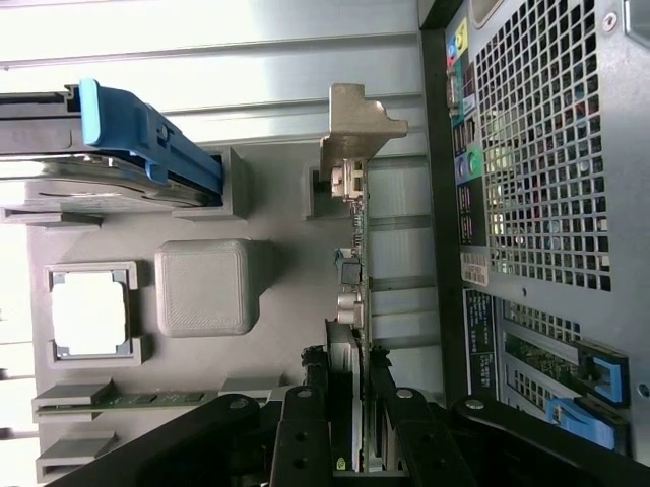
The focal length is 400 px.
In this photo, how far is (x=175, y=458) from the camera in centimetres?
8.1

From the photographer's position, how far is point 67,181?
11.7 cm

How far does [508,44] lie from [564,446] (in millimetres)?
163

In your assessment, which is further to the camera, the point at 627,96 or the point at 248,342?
the point at 248,342

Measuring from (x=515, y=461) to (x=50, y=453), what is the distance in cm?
27.4

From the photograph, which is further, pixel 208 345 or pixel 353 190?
pixel 208 345

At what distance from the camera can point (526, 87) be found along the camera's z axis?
0.162 metres

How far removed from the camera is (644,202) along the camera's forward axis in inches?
4.23

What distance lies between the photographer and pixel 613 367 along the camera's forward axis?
0.119 m

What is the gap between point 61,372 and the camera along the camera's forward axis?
25.6 centimetres

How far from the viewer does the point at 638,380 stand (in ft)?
0.376

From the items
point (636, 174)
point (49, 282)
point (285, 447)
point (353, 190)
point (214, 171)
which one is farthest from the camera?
point (49, 282)

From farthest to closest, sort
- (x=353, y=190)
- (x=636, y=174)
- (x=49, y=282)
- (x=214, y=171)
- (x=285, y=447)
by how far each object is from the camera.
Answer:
(x=49, y=282) → (x=214, y=171) → (x=353, y=190) → (x=636, y=174) → (x=285, y=447)

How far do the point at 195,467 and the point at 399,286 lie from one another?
0.645 ft

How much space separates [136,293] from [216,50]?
6.57 inches

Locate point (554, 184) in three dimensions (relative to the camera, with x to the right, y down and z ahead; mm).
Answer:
(86, -24, 147)

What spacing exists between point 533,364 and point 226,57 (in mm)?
260

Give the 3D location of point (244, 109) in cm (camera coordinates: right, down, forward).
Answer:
(-5.2, -9.1, 26.1)

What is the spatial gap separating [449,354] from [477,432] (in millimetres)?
161

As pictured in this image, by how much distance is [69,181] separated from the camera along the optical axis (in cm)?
11.7

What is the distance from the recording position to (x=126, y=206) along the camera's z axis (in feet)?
0.684

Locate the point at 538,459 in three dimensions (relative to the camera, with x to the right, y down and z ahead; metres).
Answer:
(0.045, 0.045, 0.084)

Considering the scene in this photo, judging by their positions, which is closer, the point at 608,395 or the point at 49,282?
the point at 608,395
